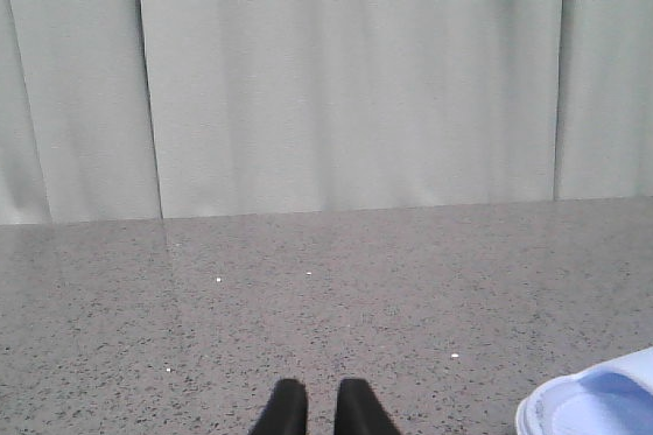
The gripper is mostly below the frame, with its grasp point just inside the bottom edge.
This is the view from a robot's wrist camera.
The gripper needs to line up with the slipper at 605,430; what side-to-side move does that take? Roughly 12 cm to the right for the slipper at 605,430.
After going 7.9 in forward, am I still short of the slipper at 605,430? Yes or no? No.
